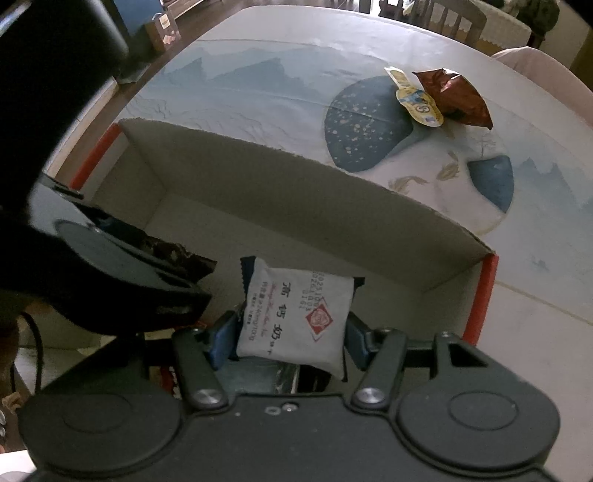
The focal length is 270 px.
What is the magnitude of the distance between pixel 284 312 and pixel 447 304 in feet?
0.332

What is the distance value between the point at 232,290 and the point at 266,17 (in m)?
0.502

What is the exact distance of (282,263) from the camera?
22.6 cm

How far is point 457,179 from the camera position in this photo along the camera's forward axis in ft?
0.805

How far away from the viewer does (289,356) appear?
115 millimetres

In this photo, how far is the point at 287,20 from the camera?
369mm

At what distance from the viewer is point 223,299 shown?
22.2 centimetres

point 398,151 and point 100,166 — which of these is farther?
point 398,151

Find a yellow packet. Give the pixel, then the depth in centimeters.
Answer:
[417,100], 27.1 centimeters

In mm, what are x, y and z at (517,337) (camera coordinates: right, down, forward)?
(219, 83, 191)

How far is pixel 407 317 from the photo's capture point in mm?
205

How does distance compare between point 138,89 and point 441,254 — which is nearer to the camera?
point 441,254

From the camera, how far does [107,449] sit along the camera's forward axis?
3.3cm

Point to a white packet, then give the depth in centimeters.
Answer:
(297, 315), 12.2 centimeters

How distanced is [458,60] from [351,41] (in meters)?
0.187

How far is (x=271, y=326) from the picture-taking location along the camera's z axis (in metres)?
0.121

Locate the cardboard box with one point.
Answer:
(297, 189)

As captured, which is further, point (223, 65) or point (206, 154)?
point (223, 65)

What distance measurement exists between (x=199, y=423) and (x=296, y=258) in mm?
183

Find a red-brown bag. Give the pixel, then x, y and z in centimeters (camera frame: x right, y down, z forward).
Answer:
(454, 96), at (17.5, -16.8, 22.5)

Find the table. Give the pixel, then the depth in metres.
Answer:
[241, 89], 0.307 metres

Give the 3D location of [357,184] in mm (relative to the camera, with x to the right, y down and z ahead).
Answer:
(32, -34, 132)
